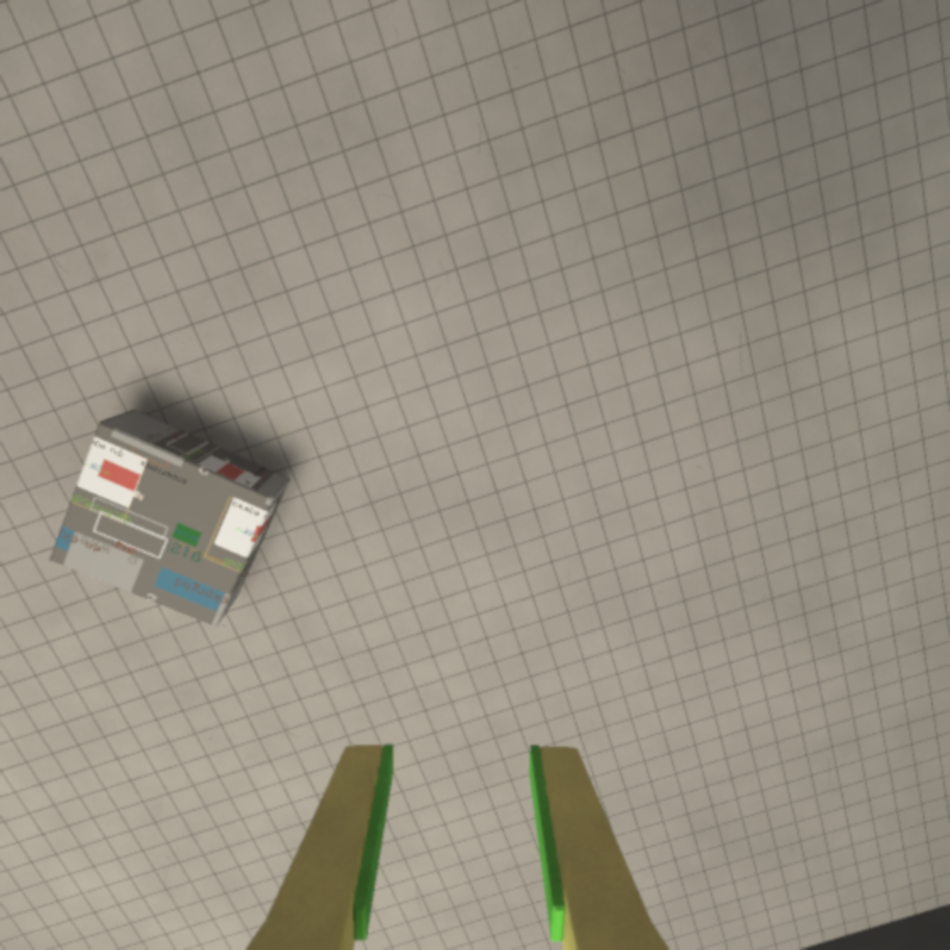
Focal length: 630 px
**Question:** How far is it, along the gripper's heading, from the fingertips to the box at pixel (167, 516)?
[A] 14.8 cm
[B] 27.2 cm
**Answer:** A

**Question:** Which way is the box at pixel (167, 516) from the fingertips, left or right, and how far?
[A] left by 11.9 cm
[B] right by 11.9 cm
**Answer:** A

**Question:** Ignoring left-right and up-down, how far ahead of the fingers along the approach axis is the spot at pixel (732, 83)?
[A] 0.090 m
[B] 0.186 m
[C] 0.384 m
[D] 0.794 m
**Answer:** B

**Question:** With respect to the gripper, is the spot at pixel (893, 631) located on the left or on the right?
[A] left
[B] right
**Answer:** B

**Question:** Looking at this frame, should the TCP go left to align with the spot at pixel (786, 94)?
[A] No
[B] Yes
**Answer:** A

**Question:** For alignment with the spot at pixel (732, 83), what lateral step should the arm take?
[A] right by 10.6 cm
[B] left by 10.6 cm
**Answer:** A

